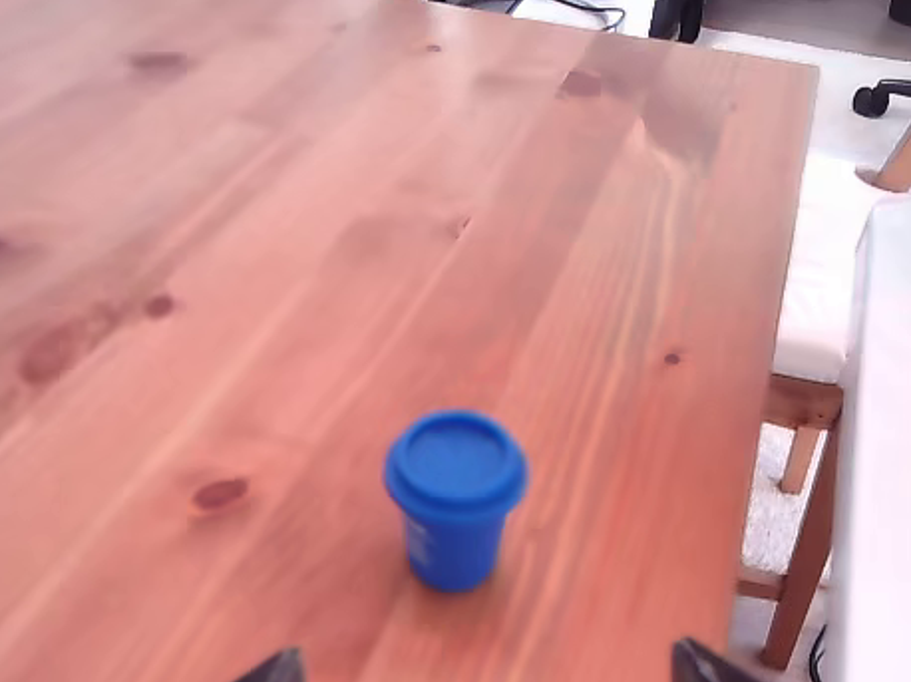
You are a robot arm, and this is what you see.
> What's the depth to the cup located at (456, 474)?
roughly 22.5 cm
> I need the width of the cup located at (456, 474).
roughly 3.2 cm
